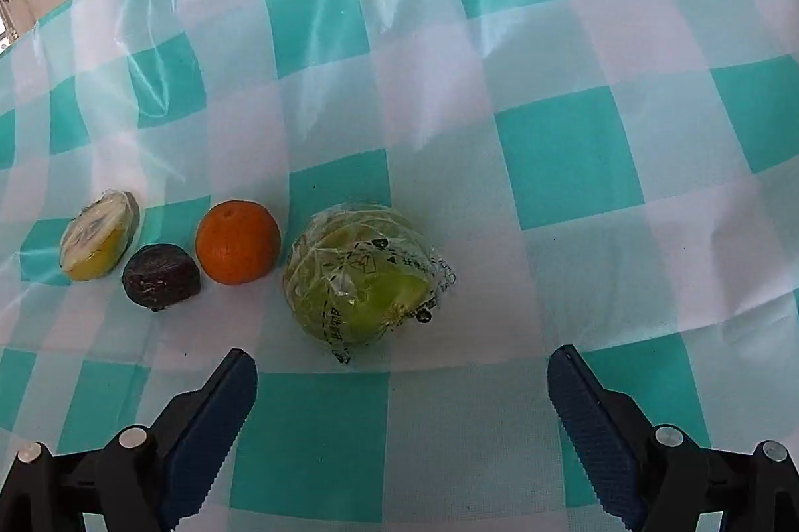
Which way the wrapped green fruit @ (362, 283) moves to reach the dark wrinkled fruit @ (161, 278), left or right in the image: left.
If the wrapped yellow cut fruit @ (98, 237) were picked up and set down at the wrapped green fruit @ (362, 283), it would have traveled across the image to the right.
